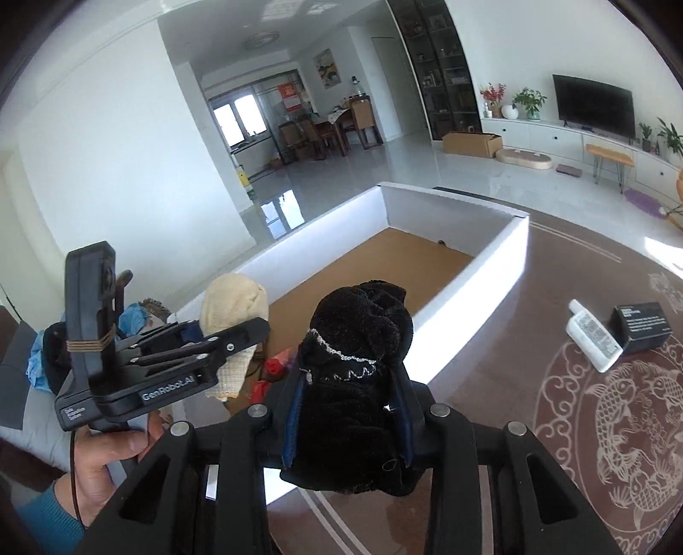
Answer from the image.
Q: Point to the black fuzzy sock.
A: (358, 354)
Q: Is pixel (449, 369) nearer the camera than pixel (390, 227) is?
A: yes
